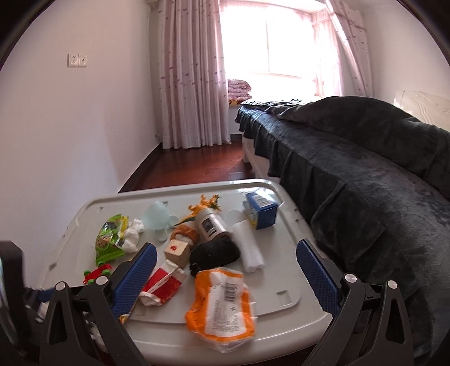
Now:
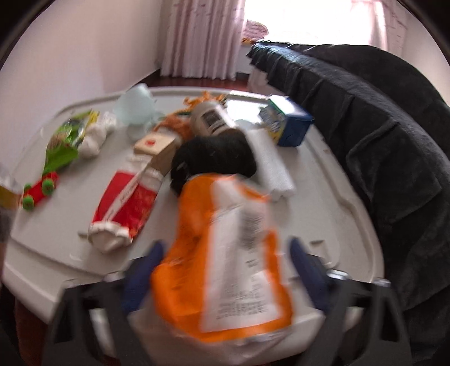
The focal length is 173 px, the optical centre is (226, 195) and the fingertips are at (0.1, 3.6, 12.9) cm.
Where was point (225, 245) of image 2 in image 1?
[215, 301]
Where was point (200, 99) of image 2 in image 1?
[199, 205]
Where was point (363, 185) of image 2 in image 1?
[324, 241]
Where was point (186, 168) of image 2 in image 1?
[197, 264]
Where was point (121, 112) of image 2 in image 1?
[147, 220]
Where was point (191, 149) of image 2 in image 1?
[198, 253]
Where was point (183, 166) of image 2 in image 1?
[195, 263]
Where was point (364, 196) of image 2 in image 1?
[326, 249]
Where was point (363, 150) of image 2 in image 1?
[321, 214]
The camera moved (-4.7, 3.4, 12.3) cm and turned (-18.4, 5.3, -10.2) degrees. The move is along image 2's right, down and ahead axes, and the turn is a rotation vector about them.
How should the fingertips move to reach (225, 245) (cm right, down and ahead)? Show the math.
Same point in image 1: (215, 301)
Lens distortion: too large to triangulate
Depth by eye ≈ 8.6 cm
Right of the camera = (x - centre x) * depth / focal length = (225 - 226) * 8.6 / 173 = 0.0 cm
Down from the camera = (y - centre y) * depth / focal length = (245 - 195) * 8.6 / 173 = 2.5 cm
From the fingertips = (right, down, depth) - fingertips = (0.0, 2.5, 8.6) - (0.1, 3.6, 12.9) = (-0.1, -1.1, -4.3) cm
Between the fingers? no
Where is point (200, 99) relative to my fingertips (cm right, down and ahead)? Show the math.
Same point in image 1: (199, 205)
Lens distortion: too large to triangulate
Depth by eye ≈ 22.5 cm
Right of the camera ≈ -3.8 cm
Down from the camera ≈ -14.1 cm
From the fingertips = (right, down, depth) - fingertips = (-3.8, -14.1, 22.5) - (0.1, 3.6, 12.9) = (-3.9, -17.7, 9.6) cm
Between the fingers? no
